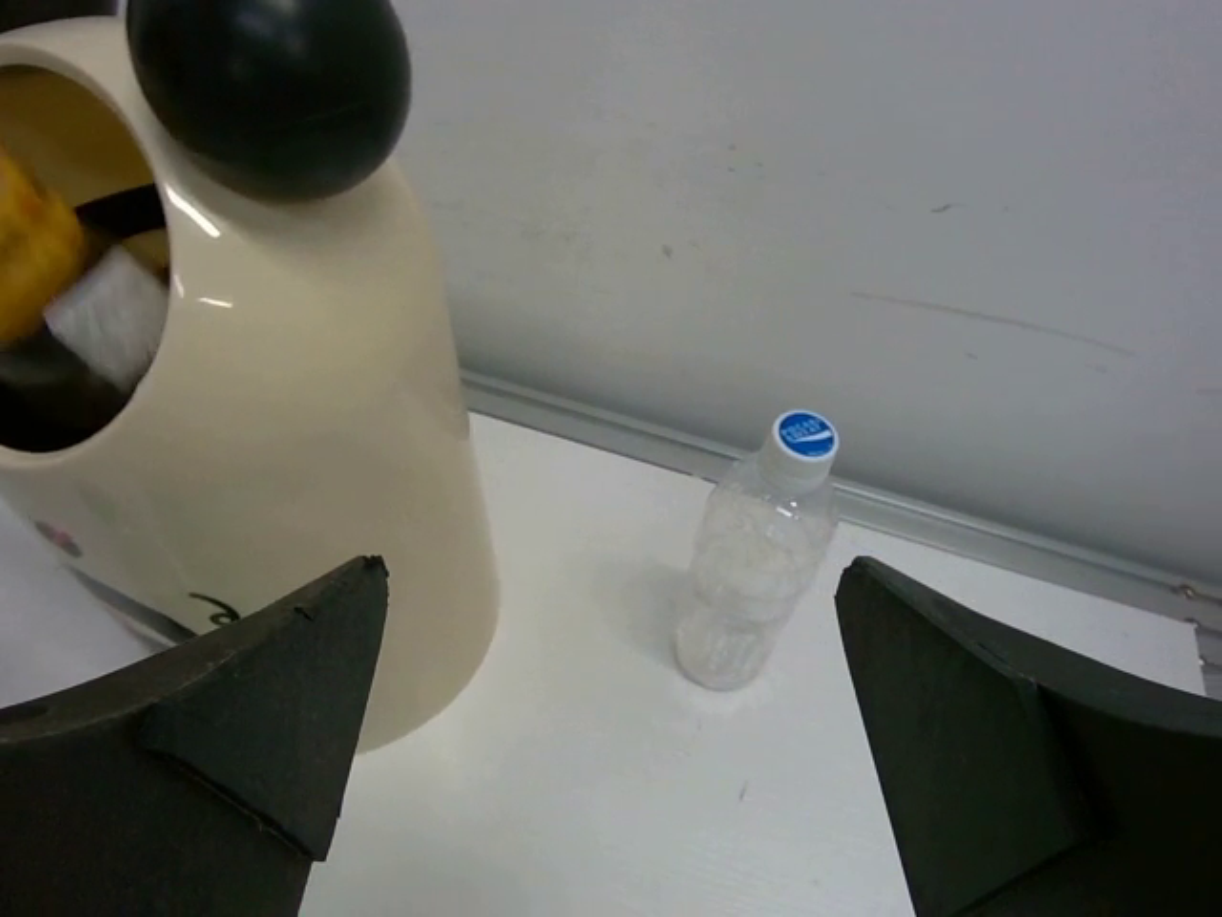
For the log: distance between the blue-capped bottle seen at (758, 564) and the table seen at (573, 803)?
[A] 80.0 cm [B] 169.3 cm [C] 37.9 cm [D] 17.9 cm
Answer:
[D]
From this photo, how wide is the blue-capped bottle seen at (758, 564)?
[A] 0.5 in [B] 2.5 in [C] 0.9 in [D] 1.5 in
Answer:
[B]
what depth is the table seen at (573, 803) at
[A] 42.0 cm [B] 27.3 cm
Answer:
[A]
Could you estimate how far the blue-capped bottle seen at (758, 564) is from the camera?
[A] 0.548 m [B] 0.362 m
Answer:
[B]
